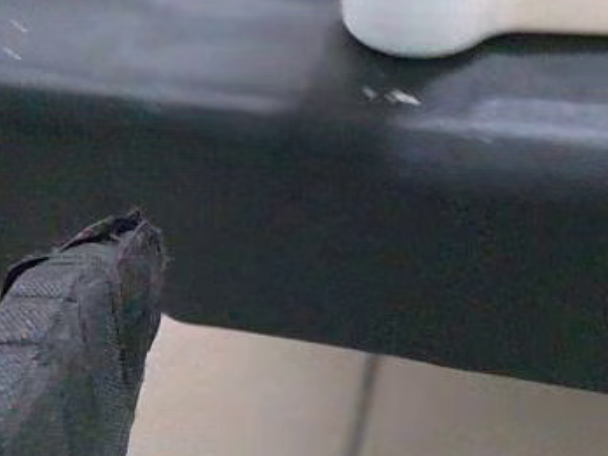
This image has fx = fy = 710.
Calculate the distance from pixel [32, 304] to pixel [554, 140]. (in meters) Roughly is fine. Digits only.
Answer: 0.16
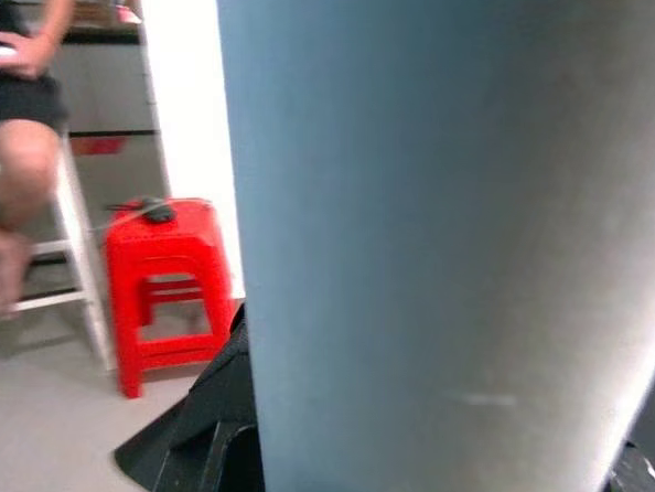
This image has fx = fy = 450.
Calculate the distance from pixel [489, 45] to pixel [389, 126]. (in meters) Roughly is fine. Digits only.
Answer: 0.01
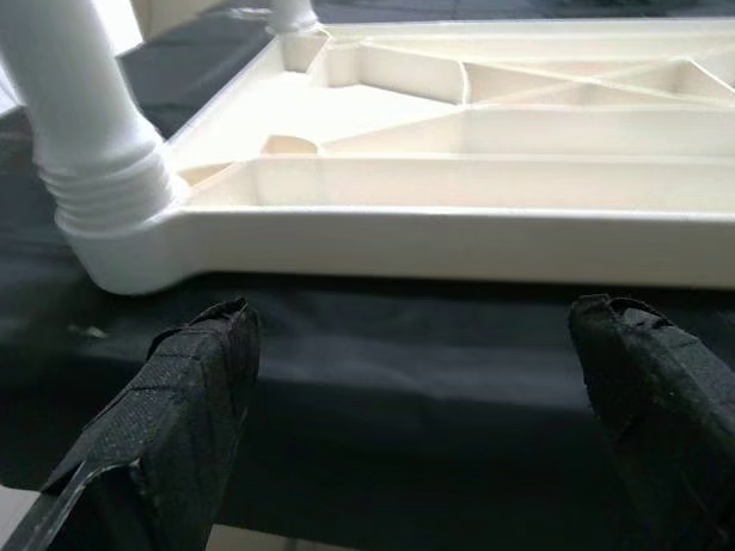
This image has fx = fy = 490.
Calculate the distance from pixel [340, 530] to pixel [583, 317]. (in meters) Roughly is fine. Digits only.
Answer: 0.15
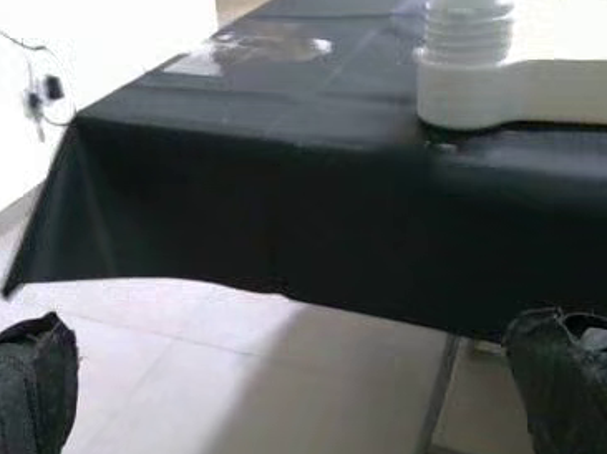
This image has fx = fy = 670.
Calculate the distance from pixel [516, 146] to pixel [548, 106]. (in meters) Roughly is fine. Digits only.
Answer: 0.03
